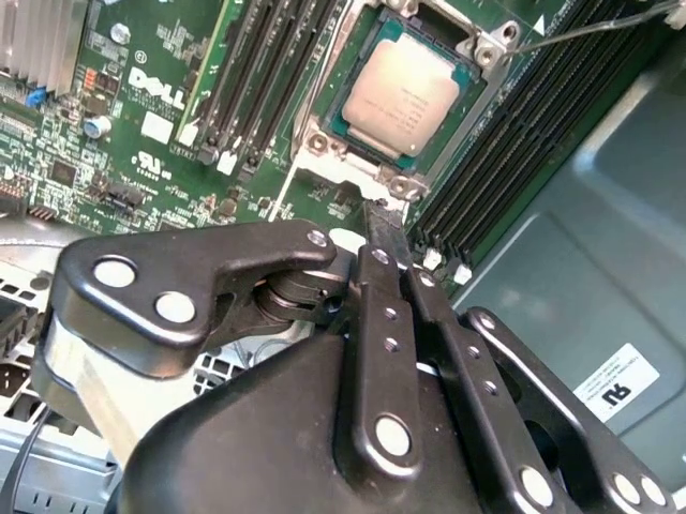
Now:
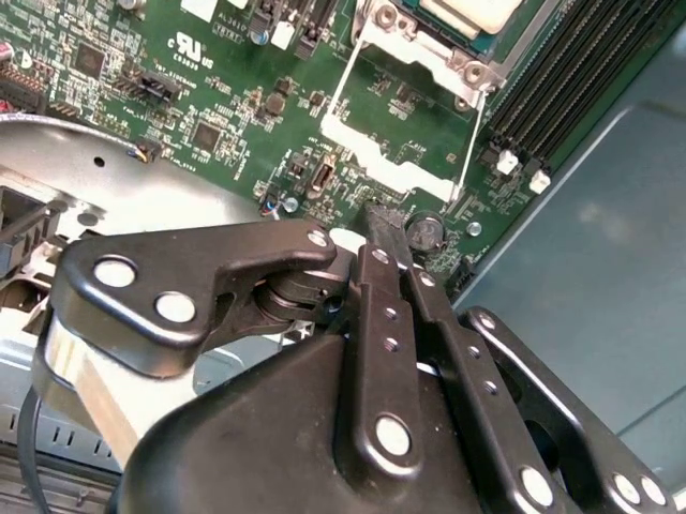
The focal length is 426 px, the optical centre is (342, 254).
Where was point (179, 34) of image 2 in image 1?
[141, 153]
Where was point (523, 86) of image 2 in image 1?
[444, 194]
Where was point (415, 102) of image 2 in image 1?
[351, 205]
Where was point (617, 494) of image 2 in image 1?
on the gripper
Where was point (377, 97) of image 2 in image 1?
[317, 202]
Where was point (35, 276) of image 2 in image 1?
[18, 359]
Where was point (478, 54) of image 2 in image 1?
[402, 169]
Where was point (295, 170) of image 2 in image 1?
hidden
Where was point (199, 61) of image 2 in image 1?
[159, 174]
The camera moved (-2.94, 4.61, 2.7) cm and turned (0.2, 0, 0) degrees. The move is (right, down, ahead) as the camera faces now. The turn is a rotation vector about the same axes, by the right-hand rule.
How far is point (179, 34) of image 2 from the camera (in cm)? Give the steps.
Match in image 1: (141, 153)
Lens distortion: small
With the camera's turn undone = (141, 153) rotated by (-0.2, 0, 0) degrees = (141, 155)
Disparity in y = 155 - 34 = 121 px
Pixels from centre = 155 - 254 = -99 px
Depth = (focal length * move down - pixels from centre * move ahead) / disparity = (426 * 4.61 - (-99) * 2.7) / 121 = (1963.86 - (-267.3)) / 121 = 2231.16 / 121 = 18.4 cm
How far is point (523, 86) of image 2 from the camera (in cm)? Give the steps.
Match in image 1: (444, 194)
Lens distortion: small
With the camera's turn undone = (444, 194) rotated by (-0.2, 0, 0) degrees = (444, 196)
Disparity in y = 196 - 86 = 110 px
Pixels from centre = 196 - 254 = -58 px
Depth = (focal length * move down - pixels from centre * move ahead) / disparity = (426 * 4.61 - (-58) * 2.7) / 110 = (1963.86 - (-156.6)) / 110 = 2120.46 / 110 = 19.3 cm
